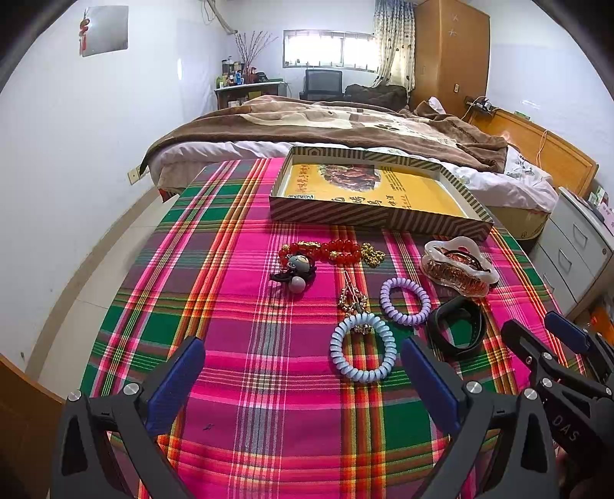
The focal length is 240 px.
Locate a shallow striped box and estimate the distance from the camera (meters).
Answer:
(376,218), 0.278 meters

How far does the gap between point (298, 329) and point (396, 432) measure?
114 mm

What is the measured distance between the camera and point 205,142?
26.67 inches

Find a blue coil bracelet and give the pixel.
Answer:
[362, 347]

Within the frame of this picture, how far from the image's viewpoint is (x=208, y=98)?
1.835 metres

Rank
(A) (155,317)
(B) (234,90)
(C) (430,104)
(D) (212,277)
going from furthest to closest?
(B) (234,90), (C) (430,104), (D) (212,277), (A) (155,317)

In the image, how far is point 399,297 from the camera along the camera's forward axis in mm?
213

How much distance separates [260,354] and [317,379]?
0.157ft

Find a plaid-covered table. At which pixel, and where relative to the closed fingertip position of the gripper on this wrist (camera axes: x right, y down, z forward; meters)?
(230, 345), offset (-0.059, 0.027, 0.046)

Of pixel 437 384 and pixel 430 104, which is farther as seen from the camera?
pixel 430 104

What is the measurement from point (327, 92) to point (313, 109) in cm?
152.0

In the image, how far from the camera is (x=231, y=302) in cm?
20.7

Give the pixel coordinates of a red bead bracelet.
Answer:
(330, 249)

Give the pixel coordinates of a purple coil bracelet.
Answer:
[405, 301]

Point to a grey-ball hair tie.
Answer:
(295,268)

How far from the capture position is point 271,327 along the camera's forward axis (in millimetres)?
191

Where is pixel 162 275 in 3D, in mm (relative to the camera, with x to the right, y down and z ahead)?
(-157, 8, 228)

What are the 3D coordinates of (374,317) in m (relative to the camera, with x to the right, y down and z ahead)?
(0.056, 0.039, 0.179)

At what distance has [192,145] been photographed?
667mm

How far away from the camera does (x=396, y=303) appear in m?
0.208

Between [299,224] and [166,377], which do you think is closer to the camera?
[166,377]

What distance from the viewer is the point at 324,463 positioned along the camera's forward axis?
114 mm

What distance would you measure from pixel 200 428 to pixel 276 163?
46.3cm
